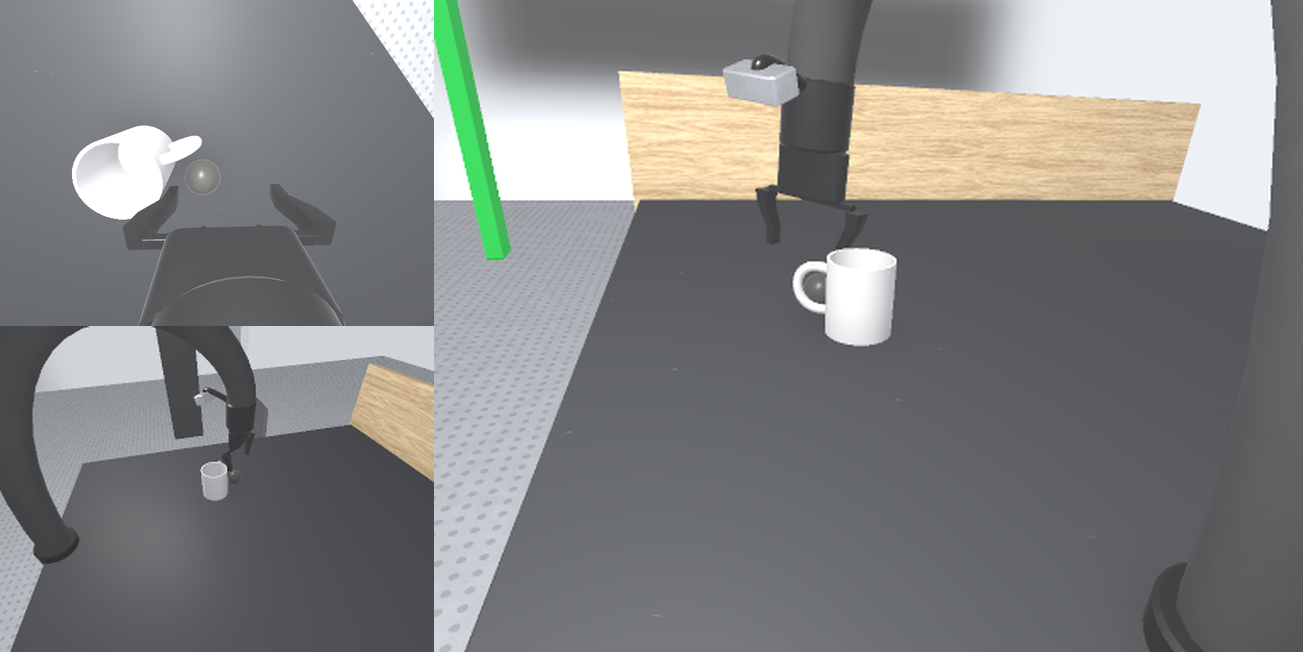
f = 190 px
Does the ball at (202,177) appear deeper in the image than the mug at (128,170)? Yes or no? no
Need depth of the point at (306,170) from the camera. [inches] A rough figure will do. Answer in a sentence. The point at (306,170) has a depth from the camera of 10 inches.
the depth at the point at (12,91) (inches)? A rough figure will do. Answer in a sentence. Along the camera's viewing axis, the point at (12,91) is 8 inches out.
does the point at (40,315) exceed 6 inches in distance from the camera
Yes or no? yes
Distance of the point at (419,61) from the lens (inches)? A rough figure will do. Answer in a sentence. From the viewpoint of this photo, the point at (419,61) is 43 inches away.
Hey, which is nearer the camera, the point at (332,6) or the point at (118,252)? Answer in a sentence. Of the point at (332,6) and the point at (118,252), the shallower in depth is the point at (332,6).
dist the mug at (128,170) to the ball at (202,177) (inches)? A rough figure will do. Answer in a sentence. Taking depth into account, the mug at (128,170) and the ball at (202,177) are 4 inches apart.
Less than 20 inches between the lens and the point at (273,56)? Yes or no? yes
